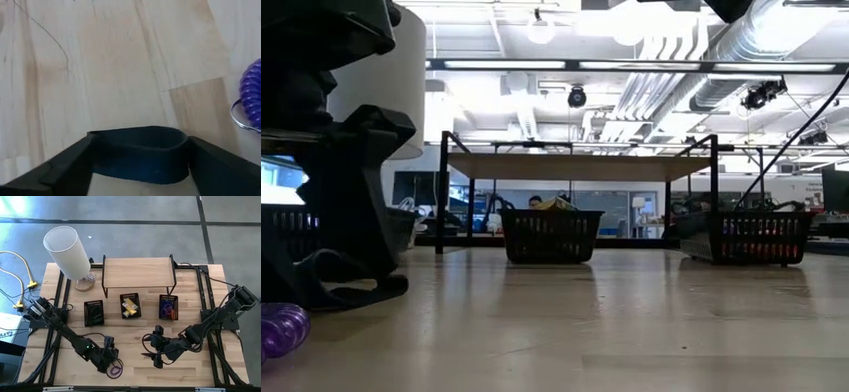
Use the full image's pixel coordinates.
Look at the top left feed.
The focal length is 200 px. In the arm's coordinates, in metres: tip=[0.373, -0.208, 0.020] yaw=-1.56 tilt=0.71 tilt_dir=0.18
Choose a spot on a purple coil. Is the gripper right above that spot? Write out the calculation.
Purple coil: at (257, 106)
Spot straight below the gripper: (140, 147)
Offset right in the picture ≈ 0.059 m
Offset up in the picture ≈ 0.016 m
Picture right, in the arm's axes = (cos(yaw), sin(yaw)) = (cos(-1.56), sin(-1.56)) = (0.011, -1.000)
Picture up, in the arm's axes = (-sin(yaw), cos(yaw)) = (1.000, 0.011)
Move = offset right × picture right + offset up × picture up = 0.059 × (0.011, -1.000) + 0.016 × (1.000, 0.011) = (0.017, -0.059) m
Goal = tip + move = (0.373, -0.208) + (0.017, -0.059) = (0.390, -0.267) m
Distance to move = √(0.017² + (-0.059)²) = 0.061 m
Lined up (within 0.02 m)? 0.061 ≥ 0.02, so no
